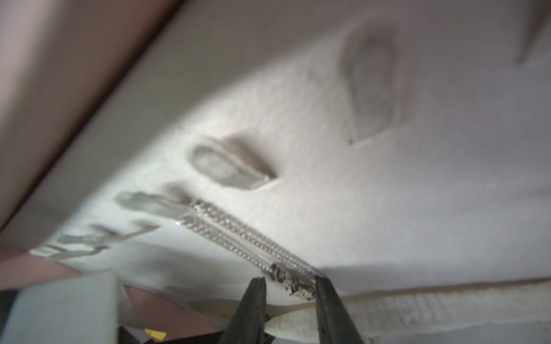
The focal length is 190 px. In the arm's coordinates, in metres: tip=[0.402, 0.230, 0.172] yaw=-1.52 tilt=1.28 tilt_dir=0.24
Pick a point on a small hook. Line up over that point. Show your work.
Small hook: at (146, 203)
Where the gripper would land: (289, 285)
Offset right in the image ≈ -0.017 m
Offset up in the image ≈ 0.011 m
Image right, in the arm's axes = (cos(yaw), sin(yaw)) = (cos(-1.52), sin(-1.52)) = (0.051, -0.999)
Image up, in the arm's axes = (-sin(yaw), cos(yaw)) = (0.999, 0.051)
Move = offset right · image right + offset up · image up = -0.017 · (0.051, -0.999) + 0.011 · (0.999, 0.051) = (0.010, 0.018) m
Target = tip + move = (0.402, 0.230) + (0.010, 0.018) = (0.412, 0.248) m
Length of the move = √(0.010² + 0.018²) = 0.021 m
Lined up to begin with (within 0.02 m)? 0.021 ≥ 0.02, so no
